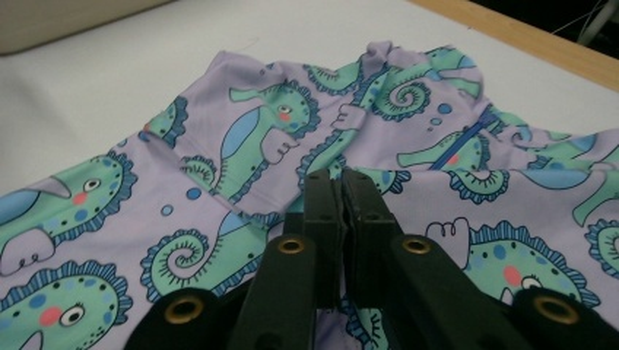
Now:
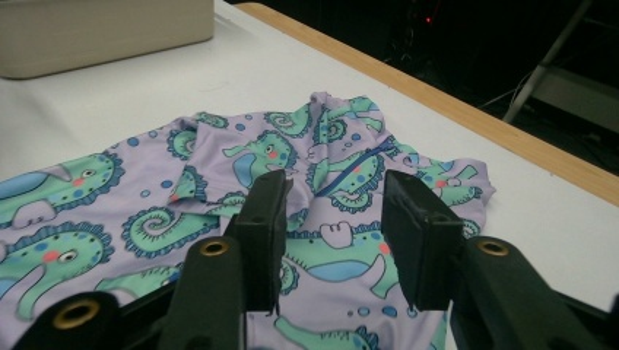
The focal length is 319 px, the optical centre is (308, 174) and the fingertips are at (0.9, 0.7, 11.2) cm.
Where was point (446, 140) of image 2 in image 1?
[561, 101]
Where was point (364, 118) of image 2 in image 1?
[453, 80]
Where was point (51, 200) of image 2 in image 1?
[47, 228]
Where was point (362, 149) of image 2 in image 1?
[459, 128]
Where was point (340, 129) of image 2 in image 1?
[421, 97]
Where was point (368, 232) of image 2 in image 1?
[491, 243]
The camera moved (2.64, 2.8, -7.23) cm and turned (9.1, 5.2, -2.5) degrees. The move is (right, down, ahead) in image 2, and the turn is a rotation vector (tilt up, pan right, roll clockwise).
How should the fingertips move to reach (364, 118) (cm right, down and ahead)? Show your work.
In image 1: (453, 80)
Lens distortion: small
With the camera's turn undone = (453, 80) rotated by (-9.1, -5.2, 2.5) degrees = (418, 141)
Shift in x = 418 - 364 = 54 px
Pixels from centre = 418 - 308 = 110 px
Depth = (focal length * move right - pixels from centre * move ahead) / shift = (319 * 2.64 - 110 * (-7.23)) / 54 = (842.16 - (-795.3)) / 54 = 1637.46 / 54 = 30.3 cm
Right of the camera = (x - centre x) * depth / focal length = (364 - 308) * 30.3 / 319 = 5.3 cm
Down from the camera = (y - centre y) * depth / focal length = (118 - 174) * 30.3 / 319 = -5.3 cm
From the fingertips = (right, down, depth) - fingertips = (5.3, -5.3, 30.3) - (0.9, 0.7, 11.2) = (4.4, -6.0, 19.1) cm
Between the fingers? no
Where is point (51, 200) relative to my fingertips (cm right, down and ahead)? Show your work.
In image 1: (47, 228)
Lens distortion: small
With the camera's turn undone = (47, 228) rotated by (-9.1, -5.2, 2.5) degrees = (-21, 275)
Shift in y = 275 - 200 = 75 px
Pixels from centre = 275 - 174 = 101 px
Depth = (focal length * move down - pixels from centre * move ahead) / shift = (319 * 2.8 - 101 * (-7.23)) / 75 = (893.2 - (-730.23)) / 75 = 1623.43 / 75 = 21.6 cm
Right of the camera ≈ -17.6 cm
Down from the camera ≈ 1.8 cm
From the fingertips = (right, down, depth) - fingertips = (-17.6, 1.8, 21.6) - (0.9, 0.7, 11.2) = (-18.5, 1.1, 10.4) cm
Between the fingers? no
